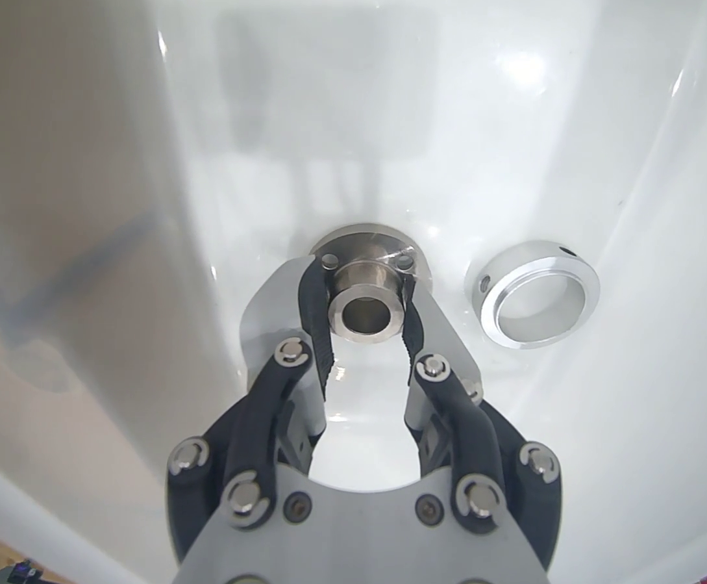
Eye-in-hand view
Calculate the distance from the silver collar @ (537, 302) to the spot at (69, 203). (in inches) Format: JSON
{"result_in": 6.6}
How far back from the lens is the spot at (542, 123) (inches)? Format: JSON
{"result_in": 4.0}
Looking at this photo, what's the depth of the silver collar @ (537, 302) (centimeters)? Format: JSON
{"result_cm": 13.8}
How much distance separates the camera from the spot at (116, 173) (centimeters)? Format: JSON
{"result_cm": 8.9}
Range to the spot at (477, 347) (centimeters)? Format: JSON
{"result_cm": 15.9}
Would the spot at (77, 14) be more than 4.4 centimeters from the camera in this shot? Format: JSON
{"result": true}
